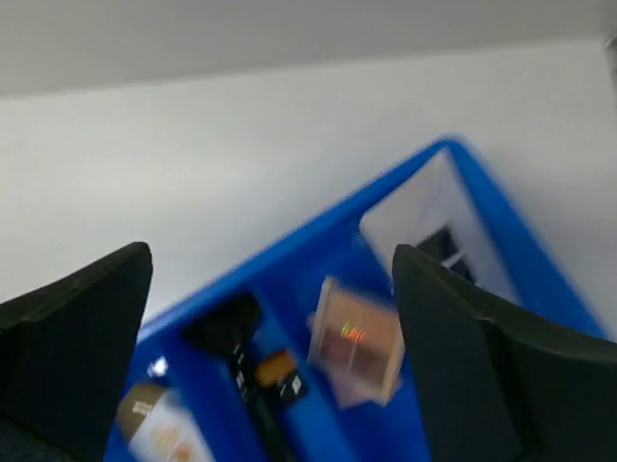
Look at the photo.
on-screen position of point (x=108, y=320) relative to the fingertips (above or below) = Below.
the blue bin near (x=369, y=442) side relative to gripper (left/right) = Right.
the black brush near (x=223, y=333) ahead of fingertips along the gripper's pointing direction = 63 millimeters.
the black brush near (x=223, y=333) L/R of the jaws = Left.
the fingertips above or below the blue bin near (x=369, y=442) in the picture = Above.
